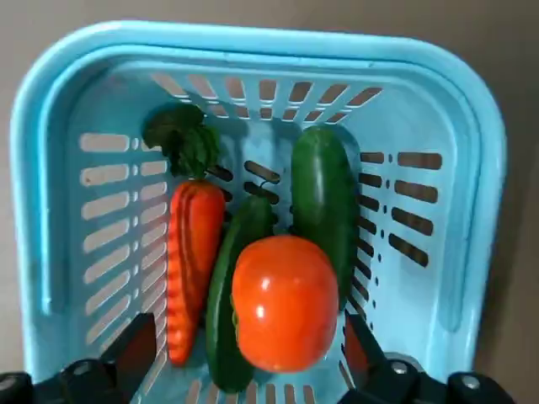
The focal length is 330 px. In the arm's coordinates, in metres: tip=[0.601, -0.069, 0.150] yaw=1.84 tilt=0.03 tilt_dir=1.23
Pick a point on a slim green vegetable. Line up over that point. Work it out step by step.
Slim green vegetable: at (226, 323)
Where the gripper would land: (254, 286)
Gap right in the image ~ -0.024 m
Gap up in the image ~ -0.054 m
Image right, in the arm's axes = (cos(yaw), sin(yaw)) = (cos(1.84), sin(1.84)) = (-0.266, 0.964)
Image up, in the arm's axes = (-sin(yaw), cos(yaw)) = (-0.964, -0.266)
Move = gap right * image right + gap up * image up = -0.024 * (-0.266, 0.964) + (-0.054) * (-0.964, -0.266) = (0.058, -0.009) m
Goal = tip + move = (0.601, -0.069) + (0.058, -0.009) = (0.659, -0.078) m
Distance to move = sqrt(0.058**2 + (-0.009)**2) = 0.059 m
Lined up before moving (within 0.02 m)? 0.059 >= 0.02, so no
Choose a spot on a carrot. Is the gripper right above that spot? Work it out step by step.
Carrot: at (192, 262)
Where the gripper would land: (254, 286)
Gap right in the image ~ -0.050 m
Gap up in the image ~ -0.004 m
Image right, in the arm's axes = (cos(yaw), sin(yaw)) = (cos(1.84), sin(1.84)) = (-0.266, 0.964)
Image up, in the arm's axes = (-sin(yaw), cos(yaw)) = (-0.964, -0.266)
Move = gap right * image right + gap up * image up = -0.050 * (-0.266, 0.964) + (-0.004) * (-0.964, -0.266) = (0.017, -0.047) m
Goal = tip + move = (0.601, -0.069) + (0.017, -0.047) = (0.618, -0.116) m
Distance to move = sqrt(0.017**2 + (-0.047)**2) = 0.050 m
Lined up (within 0.02 m)? 0.050 >= 0.02, so no
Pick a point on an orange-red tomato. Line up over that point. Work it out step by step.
Orange-red tomato: at (286, 304)
Where the gripper would land: (254, 286)
Gap right in the image ~ 0.018 m
Gap up in the image ~ -0.008 m
Image right, in the arm's axes = (cos(yaw), sin(yaw)) = (cos(1.84), sin(1.84)) = (-0.266, 0.964)
Image up, in the arm's axes = (-sin(yaw), cos(yaw)) = (-0.964, -0.266)
Move = gap right * image right + gap up * image up = 0.018 * (-0.266, 0.964) + (-0.008) * (-0.964, -0.266) = (0.003, 0.019) m
Goal = tip + move = (0.601, -0.069) + (0.003, 0.019) = (0.604, -0.050) m
Distance to move = sqrt(0.003**2 + 0.019**2) = 0.019 m
Lined up before moving (within 0.02 m)? 0.019 < 0.02, so yes
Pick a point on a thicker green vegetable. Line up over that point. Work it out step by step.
Thicker green vegetable: at (322, 189)
Where the gripper would land: (254, 286)
Gap right in the image ~ 0.050 m
Gap up in the image ~ 0.053 m
Image right, in the arm's axes = (cos(yaw), sin(yaw)) = (cos(1.84), sin(1.84)) = (-0.266, 0.964)
Image up, in the arm's axes = (-sin(yaw), cos(yaw)) = (-0.964, -0.266)
Move = gap right * image right + gap up * image up = 0.050 * (-0.266, 0.964) + 0.053 * (-0.964, -0.266) = (-0.064, 0.034) m
Goal = tip + move = (0.601, -0.069) + (-0.064, 0.034) = (0.537, -0.035) m
Distance to move = sqrt((-0.064)**2 + 0.034**2) = 0.072 m
Lined up before moving (within 0.02 m)? 0.072 >= 0.02, so no
